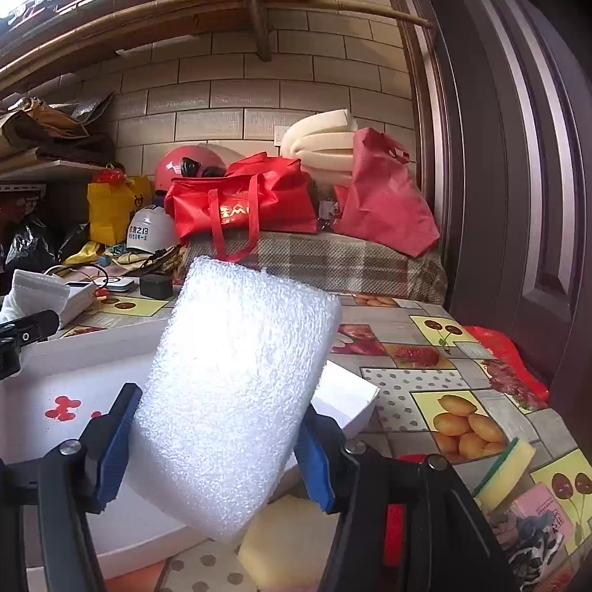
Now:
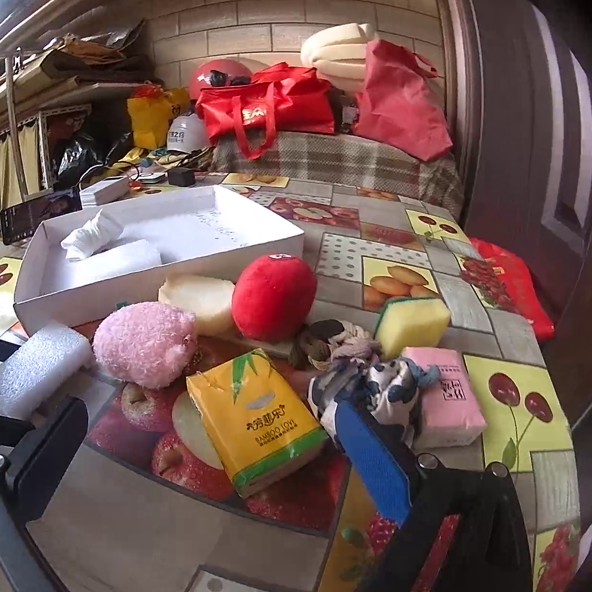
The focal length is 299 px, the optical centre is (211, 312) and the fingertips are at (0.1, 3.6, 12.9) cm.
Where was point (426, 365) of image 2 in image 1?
[536, 511]
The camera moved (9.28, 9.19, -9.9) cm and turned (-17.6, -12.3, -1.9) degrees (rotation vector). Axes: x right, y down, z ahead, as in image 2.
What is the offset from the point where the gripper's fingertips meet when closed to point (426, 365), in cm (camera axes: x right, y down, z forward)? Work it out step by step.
Match in image 1: (536, 511)
Lens distortion: too large to triangulate
Depth by eye: about 15.5 cm
Right of the camera: about 14.0 cm
Down from the camera: about 3.5 cm
Offset = (right, down, depth) - fingertips = (14.0, 3.5, 15.5) - (0.1, 3.6, 12.9) = (13.9, -0.1, 2.6) cm
Between the fingers? no
